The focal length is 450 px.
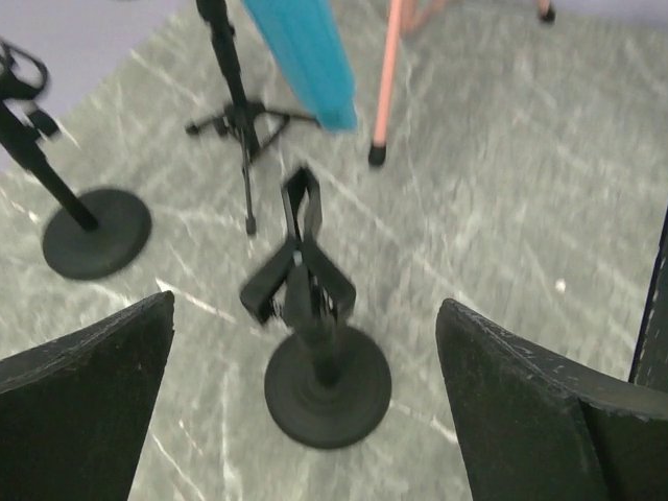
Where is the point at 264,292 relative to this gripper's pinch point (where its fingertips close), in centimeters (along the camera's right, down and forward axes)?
(-2.1, 0.0, 4.9)

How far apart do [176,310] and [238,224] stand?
0.110 metres

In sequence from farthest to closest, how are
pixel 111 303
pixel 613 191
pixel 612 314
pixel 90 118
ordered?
pixel 90 118
pixel 613 191
pixel 111 303
pixel 612 314

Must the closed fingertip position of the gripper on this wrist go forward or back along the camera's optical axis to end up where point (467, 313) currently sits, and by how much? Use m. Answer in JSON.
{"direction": "back", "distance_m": 0.023}

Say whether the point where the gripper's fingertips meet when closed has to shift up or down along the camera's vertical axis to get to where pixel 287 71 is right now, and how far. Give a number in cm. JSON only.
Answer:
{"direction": "up", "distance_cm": 10.5}

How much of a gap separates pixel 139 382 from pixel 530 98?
570mm

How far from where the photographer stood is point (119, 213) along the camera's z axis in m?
0.477

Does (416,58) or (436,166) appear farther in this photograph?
(416,58)

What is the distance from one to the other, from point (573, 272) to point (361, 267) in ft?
0.667

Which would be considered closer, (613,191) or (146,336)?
(146,336)

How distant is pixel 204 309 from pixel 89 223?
155 mm

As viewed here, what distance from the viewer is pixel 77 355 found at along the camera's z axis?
0.297 ft

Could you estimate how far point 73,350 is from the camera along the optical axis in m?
0.093

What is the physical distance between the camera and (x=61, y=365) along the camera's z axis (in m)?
0.085

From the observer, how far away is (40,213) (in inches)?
19.88

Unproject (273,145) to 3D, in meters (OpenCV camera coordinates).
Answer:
(-0.072, -0.125, 0.537)

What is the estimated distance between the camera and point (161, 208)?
500mm

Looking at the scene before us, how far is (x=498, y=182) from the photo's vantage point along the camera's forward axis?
1.622 ft

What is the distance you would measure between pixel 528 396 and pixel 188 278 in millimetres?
413

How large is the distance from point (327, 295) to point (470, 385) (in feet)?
0.316

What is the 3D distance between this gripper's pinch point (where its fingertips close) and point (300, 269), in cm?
5.6

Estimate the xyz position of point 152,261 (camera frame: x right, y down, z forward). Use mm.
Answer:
(-189, 11, 465)

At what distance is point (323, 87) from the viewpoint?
224mm

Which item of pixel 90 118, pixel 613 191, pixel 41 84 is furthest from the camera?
pixel 90 118

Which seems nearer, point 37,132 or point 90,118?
point 37,132

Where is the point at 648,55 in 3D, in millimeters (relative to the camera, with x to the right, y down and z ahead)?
(402, -249, 582)

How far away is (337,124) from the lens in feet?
0.852
